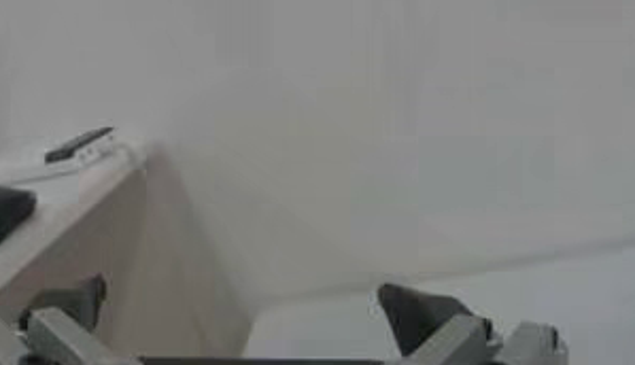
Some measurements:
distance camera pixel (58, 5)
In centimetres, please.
68.1

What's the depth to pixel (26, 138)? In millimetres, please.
729

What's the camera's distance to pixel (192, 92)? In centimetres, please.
69.0

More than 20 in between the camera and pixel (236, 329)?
yes

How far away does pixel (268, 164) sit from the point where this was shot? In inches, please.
27.7

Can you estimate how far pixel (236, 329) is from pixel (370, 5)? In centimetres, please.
36.7

